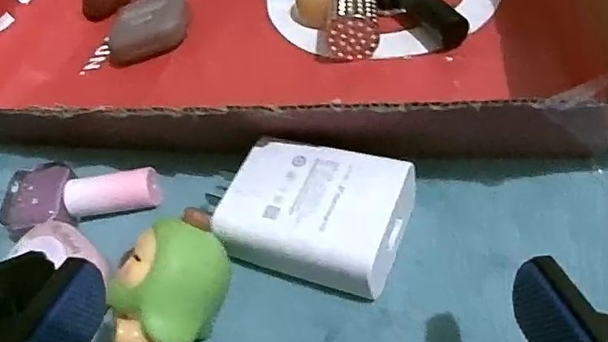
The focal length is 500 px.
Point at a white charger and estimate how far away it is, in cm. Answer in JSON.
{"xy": [312, 213], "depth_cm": 15.5}
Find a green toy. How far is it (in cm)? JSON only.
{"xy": [167, 290], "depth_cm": 13.3}
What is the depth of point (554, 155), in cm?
17.1
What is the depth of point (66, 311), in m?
0.088
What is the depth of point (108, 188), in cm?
19.7
